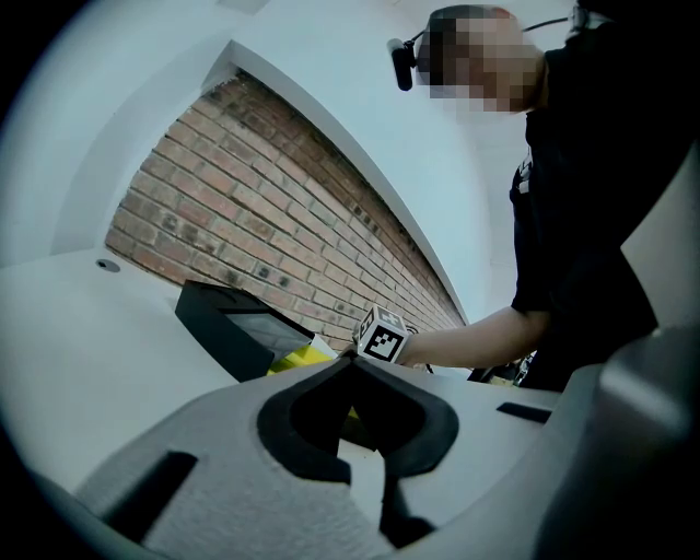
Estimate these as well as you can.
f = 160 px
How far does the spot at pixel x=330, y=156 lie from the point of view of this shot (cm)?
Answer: 57.9 centimeters
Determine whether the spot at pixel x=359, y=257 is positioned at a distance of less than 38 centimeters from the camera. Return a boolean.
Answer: false
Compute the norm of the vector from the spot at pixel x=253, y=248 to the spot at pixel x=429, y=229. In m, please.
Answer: 0.872 meters
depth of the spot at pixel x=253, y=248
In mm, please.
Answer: 491 millimeters
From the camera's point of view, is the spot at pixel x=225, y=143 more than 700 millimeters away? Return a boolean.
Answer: false
